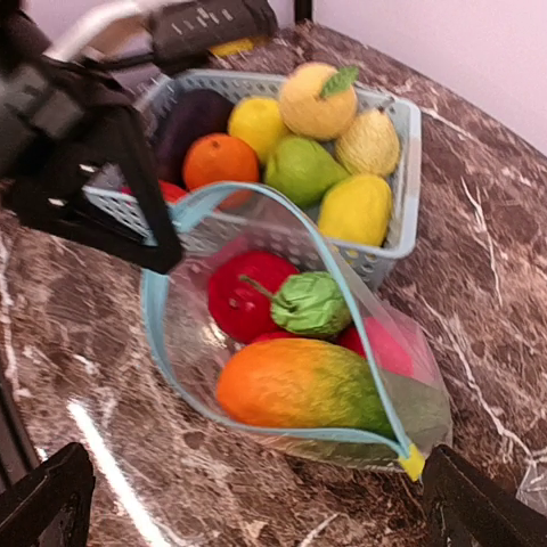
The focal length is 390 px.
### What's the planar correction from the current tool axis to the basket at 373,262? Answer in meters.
In the gripper's frame, pointing the fingers straight at the basket at 373,262 calls for a shift of 0.086 meters right and 0.027 meters down.

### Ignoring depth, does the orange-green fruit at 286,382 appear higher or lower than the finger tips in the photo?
In the photo, the orange-green fruit at 286,382 appears higher than the finger tips.

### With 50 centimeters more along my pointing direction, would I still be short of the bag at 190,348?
Nope

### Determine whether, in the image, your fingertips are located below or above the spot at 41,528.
The fingertips appear above the spot at 41,528 in the image.

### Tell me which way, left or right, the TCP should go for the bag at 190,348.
It's left for the bag at 190,348.

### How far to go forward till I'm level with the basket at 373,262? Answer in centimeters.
About 19.8 centimeters, forward only.

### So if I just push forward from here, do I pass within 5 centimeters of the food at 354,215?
Nope

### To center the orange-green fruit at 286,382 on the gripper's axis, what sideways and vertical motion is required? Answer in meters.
The gripper should go 0.012 meters right and 0.028 meters down.

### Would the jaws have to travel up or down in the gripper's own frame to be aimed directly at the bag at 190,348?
In the gripper frame, pointing straight at the bag at 190,348 requires the gripper to move down.

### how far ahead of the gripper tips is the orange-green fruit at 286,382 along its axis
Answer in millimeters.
I'd say 68 millimeters.

